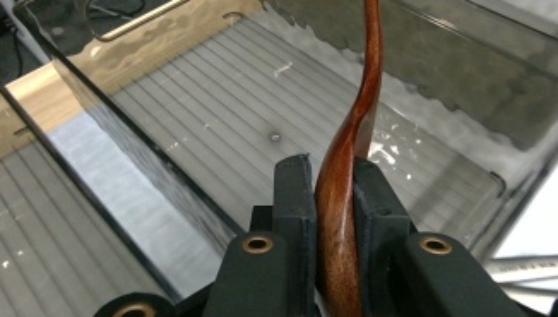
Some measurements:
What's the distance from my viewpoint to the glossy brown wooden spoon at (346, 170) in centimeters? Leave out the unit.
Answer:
9.3
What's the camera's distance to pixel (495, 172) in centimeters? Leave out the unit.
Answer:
22.4
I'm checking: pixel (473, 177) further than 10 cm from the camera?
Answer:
yes
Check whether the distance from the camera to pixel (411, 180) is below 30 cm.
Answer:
yes
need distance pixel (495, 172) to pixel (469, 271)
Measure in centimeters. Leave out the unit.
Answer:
19.0
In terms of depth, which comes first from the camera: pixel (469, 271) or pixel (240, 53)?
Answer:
pixel (469, 271)
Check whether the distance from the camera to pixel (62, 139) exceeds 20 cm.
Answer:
yes
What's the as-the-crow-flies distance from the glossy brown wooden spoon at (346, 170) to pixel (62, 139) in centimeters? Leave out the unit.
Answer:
22.4
